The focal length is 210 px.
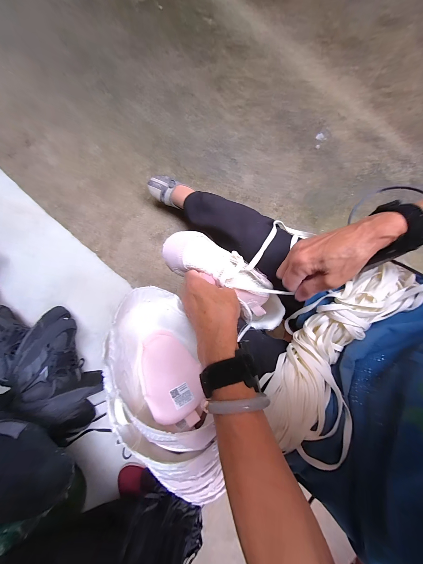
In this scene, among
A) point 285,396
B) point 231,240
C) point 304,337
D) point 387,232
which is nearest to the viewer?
point 387,232

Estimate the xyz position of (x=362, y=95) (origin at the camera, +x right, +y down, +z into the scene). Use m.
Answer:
(0.615, -0.761, 0.845)

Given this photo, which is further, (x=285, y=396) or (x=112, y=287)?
(x=112, y=287)

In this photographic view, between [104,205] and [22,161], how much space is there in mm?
355

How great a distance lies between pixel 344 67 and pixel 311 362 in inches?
47.69

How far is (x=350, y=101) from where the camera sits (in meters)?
0.83

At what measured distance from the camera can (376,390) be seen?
272 mm

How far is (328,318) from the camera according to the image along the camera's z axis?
1.017 ft

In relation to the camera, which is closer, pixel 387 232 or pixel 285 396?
pixel 387 232

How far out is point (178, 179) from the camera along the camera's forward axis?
0.77 m

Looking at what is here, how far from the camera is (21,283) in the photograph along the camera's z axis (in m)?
0.68

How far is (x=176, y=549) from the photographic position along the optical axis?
0.49 meters

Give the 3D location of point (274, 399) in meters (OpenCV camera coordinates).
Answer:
(0.088, 0.164, 0.288)

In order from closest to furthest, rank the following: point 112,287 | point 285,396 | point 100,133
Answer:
point 285,396
point 112,287
point 100,133

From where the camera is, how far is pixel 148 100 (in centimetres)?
81.5

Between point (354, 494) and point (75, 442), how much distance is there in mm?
706

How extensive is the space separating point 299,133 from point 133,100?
0.67 m

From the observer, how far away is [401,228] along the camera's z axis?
0.21 meters

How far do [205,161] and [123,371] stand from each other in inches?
29.97

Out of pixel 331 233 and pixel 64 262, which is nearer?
pixel 331 233

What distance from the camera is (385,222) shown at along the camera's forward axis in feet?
0.72

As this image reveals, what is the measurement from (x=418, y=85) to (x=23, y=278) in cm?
170.0

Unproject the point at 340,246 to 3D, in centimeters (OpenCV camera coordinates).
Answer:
(14.4, -3.9, 23.1)
